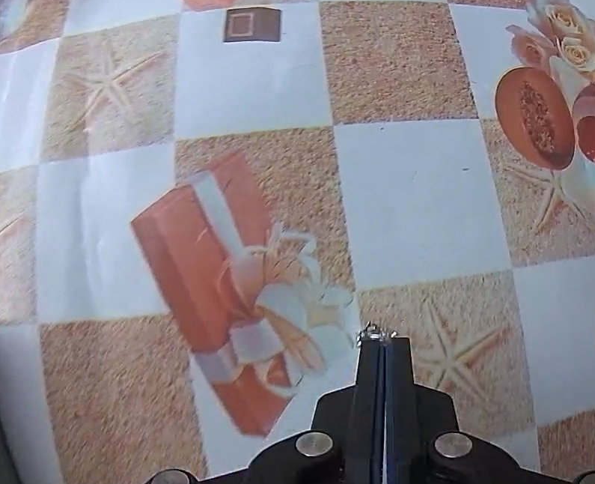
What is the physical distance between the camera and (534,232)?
174 millimetres

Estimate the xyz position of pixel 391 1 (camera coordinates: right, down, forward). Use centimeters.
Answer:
(4.1, -11.5, 19.6)

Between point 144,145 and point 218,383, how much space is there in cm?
9.7

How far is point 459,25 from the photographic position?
19.5cm

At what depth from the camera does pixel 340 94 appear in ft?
0.607

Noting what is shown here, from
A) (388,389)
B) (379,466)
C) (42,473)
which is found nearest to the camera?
(379,466)

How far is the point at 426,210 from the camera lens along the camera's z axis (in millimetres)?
175

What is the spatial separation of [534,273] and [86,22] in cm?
23.7

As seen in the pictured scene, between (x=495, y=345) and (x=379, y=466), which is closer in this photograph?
(x=379, y=466)

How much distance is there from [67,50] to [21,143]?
49 mm

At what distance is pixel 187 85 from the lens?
18.5 cm

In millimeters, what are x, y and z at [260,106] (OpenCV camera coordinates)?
(-16, -55, 183)

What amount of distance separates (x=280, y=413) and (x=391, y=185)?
3.80 inches

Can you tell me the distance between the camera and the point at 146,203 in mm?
174

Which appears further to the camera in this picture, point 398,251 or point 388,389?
point 398,251

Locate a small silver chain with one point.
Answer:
(377, 334)

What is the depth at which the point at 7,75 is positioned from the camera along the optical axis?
185mm

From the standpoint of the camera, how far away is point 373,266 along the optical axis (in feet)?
0.561
